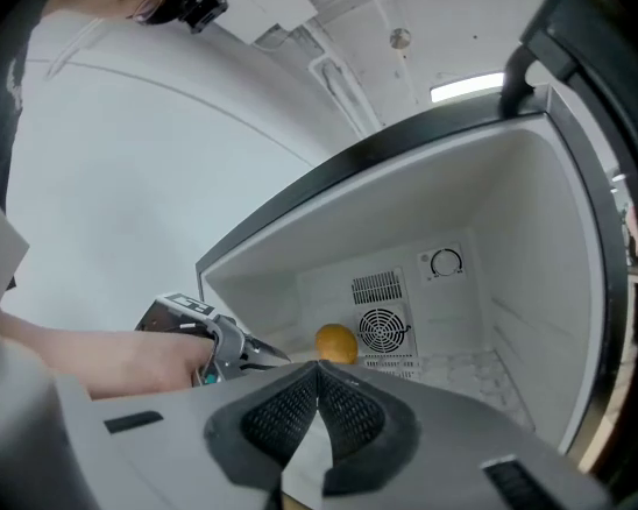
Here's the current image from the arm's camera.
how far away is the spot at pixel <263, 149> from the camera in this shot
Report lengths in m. Its depth is about 0.900 m.
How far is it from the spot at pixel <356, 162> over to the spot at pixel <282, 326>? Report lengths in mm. About 298 mm, straight-line.
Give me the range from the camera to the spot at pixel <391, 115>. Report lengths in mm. Approximately 2321 mm.
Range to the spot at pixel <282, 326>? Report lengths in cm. Depth: 30.7 cm.
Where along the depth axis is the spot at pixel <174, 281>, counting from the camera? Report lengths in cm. Depth: 41.1 cm.
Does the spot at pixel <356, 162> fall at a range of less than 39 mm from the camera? no
